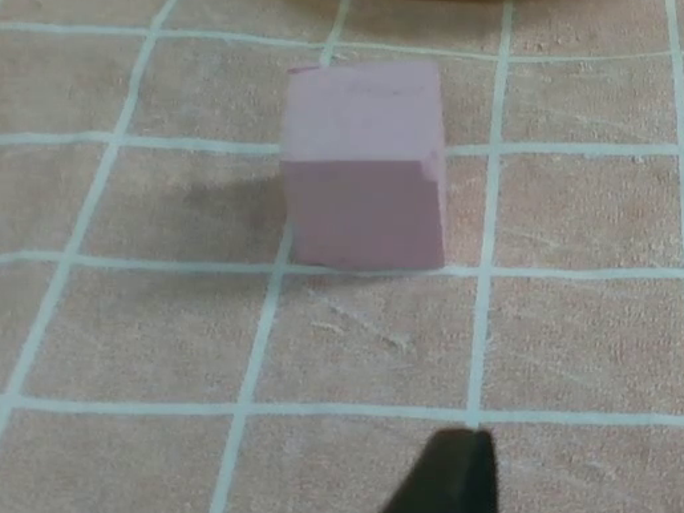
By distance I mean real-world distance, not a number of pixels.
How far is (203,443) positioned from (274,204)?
0.230 feet

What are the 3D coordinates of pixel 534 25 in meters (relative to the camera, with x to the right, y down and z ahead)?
(0.055, -0.067, 0.344)

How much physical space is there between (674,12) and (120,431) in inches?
7.64

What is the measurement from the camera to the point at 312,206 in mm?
272

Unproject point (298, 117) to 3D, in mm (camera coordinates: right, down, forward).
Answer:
(-10, -31, 272)

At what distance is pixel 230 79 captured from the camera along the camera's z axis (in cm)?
34.1

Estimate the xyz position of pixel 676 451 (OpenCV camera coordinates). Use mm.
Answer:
(68, 40, 243)

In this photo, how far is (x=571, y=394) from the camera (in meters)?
0.256

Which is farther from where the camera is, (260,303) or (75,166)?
(75,166)

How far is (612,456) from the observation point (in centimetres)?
24.4

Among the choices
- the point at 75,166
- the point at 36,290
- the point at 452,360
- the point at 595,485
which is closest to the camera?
the point at 595,485

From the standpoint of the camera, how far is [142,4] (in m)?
0.368

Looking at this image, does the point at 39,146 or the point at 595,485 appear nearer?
the point at 595,485

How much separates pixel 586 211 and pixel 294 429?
0.090m

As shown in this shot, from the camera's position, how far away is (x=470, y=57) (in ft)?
1.106

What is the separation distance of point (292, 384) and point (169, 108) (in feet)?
0.331

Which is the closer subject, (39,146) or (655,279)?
(655,279)

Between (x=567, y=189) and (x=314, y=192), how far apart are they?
0.225ft

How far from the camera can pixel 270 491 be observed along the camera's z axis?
25.0 cm

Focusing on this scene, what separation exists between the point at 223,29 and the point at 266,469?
0.492ft

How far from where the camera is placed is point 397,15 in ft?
1.160

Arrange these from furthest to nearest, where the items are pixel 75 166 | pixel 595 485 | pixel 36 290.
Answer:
pixel 75 166
pixel 36 290
pixel 595 485

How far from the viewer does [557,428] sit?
0.822ft
